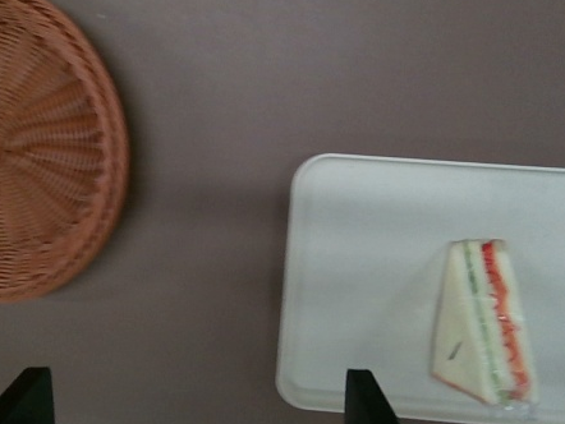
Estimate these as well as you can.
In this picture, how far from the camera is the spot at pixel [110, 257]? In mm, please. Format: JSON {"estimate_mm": 488}
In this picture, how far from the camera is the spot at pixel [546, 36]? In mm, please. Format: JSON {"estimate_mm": 442}
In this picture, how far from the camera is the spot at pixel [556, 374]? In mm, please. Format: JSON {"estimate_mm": 515}
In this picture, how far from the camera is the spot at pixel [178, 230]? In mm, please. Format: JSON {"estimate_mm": 481}
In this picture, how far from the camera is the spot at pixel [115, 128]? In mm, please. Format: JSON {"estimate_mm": 400}
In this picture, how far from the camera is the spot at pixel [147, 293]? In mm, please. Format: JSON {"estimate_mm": 497}
